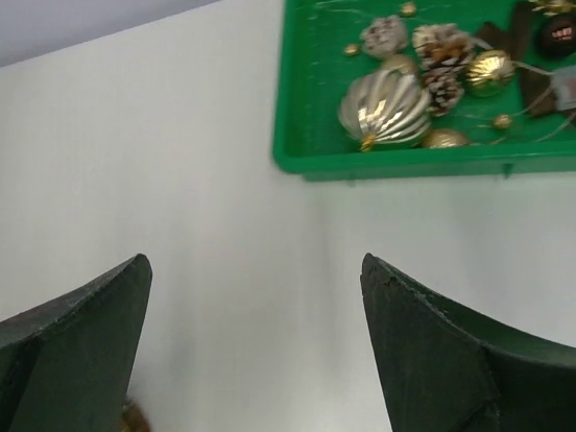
Sweeping the gripper from the image's left edge toward its right edge, which object does it meet first, the dark red bauble or the pinecone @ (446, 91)?
[A] the dark red bauble [B] the pinecone

[B] the pinecone

Between the gold glitter ball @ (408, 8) and the dark red bauble, which has the smaller pixel column number, counting from the image's left edge: the gold glitter ball or the dark red bauble?
[A] the gold glitter ball [B] the dark red bauble

[A] the gold glitter ball

